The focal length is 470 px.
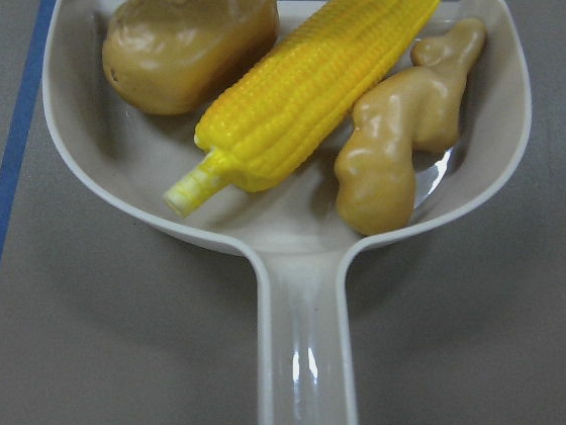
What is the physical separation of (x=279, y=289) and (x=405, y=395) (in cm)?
9.7

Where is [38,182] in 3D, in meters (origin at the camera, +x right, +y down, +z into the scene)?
(-0.123, -0.015, 0.234)

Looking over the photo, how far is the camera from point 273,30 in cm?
22.5

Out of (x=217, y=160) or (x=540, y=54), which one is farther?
(x=540, y=54)

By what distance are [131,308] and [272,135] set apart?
0.338ft

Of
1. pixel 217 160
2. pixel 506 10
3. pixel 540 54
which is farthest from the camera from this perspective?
pixel 540 54

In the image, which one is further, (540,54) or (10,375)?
(540,54)

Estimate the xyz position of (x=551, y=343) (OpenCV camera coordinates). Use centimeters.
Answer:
(12.6, 6.2, 22.5)

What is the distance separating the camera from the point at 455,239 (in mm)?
237

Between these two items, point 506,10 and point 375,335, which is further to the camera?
point 506,10

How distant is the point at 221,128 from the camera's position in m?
0.200

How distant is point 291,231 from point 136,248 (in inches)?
2.97

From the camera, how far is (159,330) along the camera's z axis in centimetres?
21.6

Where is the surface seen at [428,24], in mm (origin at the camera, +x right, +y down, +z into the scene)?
(79, -102, 255)

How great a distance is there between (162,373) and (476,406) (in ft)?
0.466

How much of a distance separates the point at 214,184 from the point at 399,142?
86 mm

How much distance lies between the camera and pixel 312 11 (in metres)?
0.266

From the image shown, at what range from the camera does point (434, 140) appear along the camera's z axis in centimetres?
23.0

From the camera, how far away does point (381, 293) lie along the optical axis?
227mm

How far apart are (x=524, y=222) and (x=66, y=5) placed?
257 millimetres

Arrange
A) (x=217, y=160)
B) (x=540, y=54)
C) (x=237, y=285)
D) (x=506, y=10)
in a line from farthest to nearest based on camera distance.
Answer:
(x=540, y=54) > (x=506, y=10) > (x=237, y=285) > (x=217, y=160)

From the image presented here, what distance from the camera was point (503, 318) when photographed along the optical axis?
0.227 metres

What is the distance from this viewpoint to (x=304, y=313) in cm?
15.5
